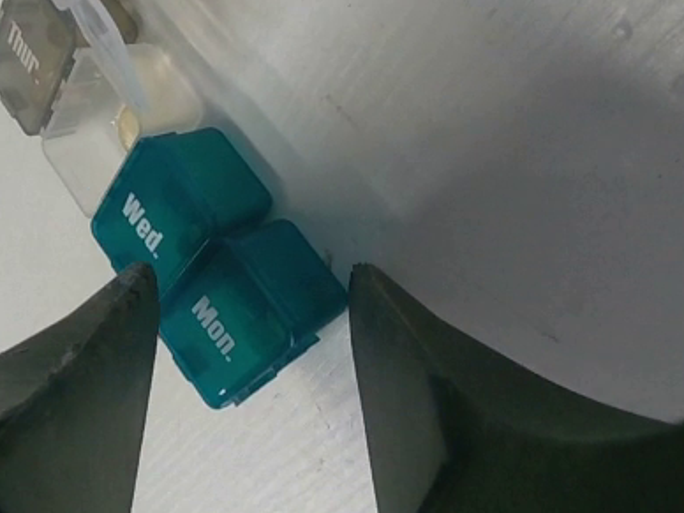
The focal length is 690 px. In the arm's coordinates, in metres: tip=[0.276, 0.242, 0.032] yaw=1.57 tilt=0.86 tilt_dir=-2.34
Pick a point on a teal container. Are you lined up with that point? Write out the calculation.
Teal container: pixel (256, 295)
Where the gripper would land if lowered straight down: (255, 276)
Gap right in the image ~ 0.004 m
Gap up in the image ~ -0.002 m
Image right, in the arm's axes = (cos(yaw), sin(yaw)) = (cos(1.57), sin(1.57)) = (0.001, 1.000)
Image up, in the arm's axes = (-sin(yaw), cos(yaw)) = (-1.000, 0.001)
Move = gap right * image right + gap up * image up = 0.004 * (0.001, 1.000) + (-0.002) * (-1.000, 0.001) = (0.002, 0.004) m
Goal = tip + move = (0.276, 0.242) + (0.002, 0.004) = (0.278, 0.246) m
Length of the move = sqrt(0.002**2 + 0.004**2) = 0.004 m
Lined up (within 0.02 m)? 0.004 < 0.02, so yes
